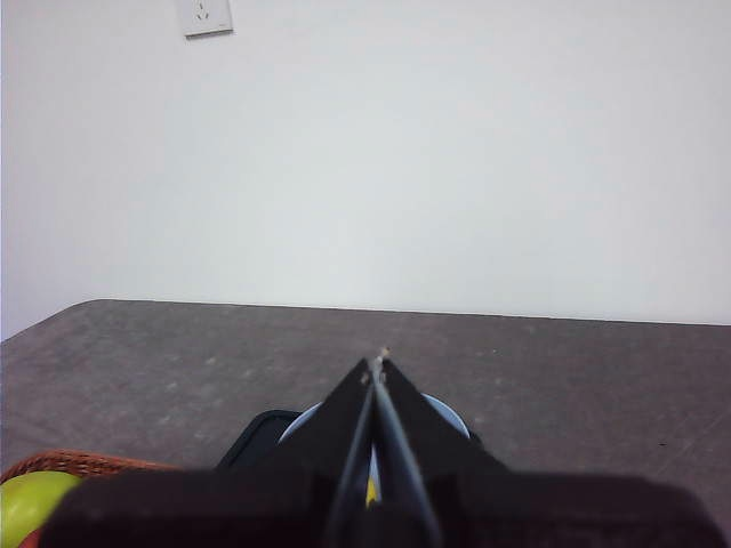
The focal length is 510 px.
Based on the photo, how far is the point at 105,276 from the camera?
1030 millimetres

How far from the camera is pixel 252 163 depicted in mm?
863

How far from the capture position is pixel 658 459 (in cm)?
50.4

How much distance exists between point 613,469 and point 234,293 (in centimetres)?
69.2

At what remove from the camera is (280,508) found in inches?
2.09

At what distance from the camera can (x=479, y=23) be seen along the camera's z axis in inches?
27.40

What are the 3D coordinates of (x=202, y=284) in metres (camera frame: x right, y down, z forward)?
(-0.325, 0.024, 0.974)

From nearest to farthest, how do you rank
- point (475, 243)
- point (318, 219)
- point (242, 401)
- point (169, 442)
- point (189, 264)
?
point (169, 442) < point (242, 401) < point (475, 243) < point (318, 219) < point (189, 264)

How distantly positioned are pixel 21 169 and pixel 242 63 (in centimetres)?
52.9

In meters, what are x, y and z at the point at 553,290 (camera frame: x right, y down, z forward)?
(0.275, 0.028, 0.793)

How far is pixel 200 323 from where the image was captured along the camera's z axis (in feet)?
2.916

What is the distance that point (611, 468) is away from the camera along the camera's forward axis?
0.500m

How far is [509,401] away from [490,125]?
1.263 ft

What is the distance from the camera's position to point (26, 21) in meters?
0.881

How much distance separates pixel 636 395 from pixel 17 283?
3.880ft

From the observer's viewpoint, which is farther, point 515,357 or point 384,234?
point 384,234

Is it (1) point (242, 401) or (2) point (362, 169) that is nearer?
(1) point (242, 401)

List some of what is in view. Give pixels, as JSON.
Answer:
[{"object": "lemon", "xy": [371, 494]}, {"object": "plate", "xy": [451, 417]}]
